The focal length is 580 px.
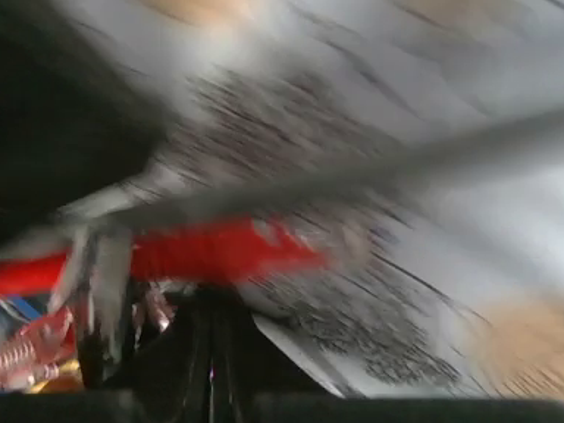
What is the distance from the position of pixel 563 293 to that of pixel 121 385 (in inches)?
2.90

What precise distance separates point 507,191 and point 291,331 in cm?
7.2

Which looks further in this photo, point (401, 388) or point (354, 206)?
point (401, 388)

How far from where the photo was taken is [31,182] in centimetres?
7.7

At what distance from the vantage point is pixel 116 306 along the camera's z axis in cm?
11.0

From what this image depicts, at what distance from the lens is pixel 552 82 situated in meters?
0.080

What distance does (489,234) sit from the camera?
0.330 feet

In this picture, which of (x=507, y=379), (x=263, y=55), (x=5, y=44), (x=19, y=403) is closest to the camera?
(x=19, y=403)

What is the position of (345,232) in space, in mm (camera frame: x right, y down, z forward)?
(12, 4, 116)

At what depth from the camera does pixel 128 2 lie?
0.337ft

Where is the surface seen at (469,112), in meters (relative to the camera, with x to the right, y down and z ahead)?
(0.027, -0.014, 0.088)

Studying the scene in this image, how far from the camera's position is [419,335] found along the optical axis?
12.6cm

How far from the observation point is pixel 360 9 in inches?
3.33

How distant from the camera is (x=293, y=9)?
8.9 centimetres

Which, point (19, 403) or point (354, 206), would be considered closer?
point (19, 403)

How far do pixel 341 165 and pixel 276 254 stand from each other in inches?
1.06

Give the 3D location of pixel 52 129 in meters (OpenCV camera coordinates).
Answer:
(-0.031, -0.011, 0.074)

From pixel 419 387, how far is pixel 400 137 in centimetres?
6.9

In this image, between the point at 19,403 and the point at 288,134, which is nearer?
the point at 19,403

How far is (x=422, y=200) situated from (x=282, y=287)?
0.047 metres

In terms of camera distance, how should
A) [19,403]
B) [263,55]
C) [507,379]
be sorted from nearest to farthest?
[19,403] < [263,55] < [507,379]

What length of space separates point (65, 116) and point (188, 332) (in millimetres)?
46

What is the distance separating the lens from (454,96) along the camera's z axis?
0.285 ft
